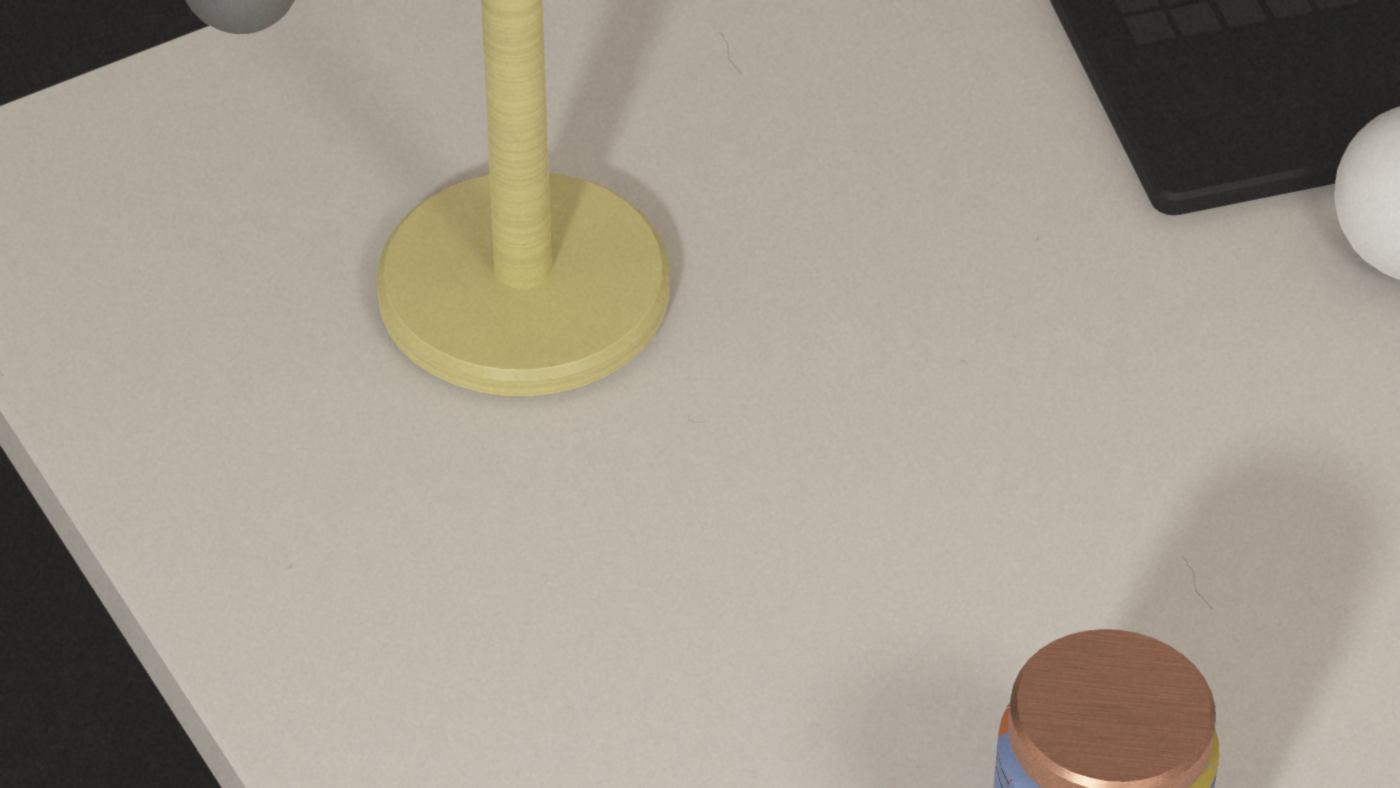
Based on this photo, what's the distance between the spot at 1261,127 and the spot at 1057,520? (Unit: centimeters) Answer in JSON.
Answer:
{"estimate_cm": 21}
Depth of the spot at 849,51 from the viewer? (Unit: centimeters) Answer in JSON.
Answer:
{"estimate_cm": 163}
What's the depth of the spot at 1057,520 in this frame? (Unit: centimeters) Answer in JSON.
Answer:
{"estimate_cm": 146}
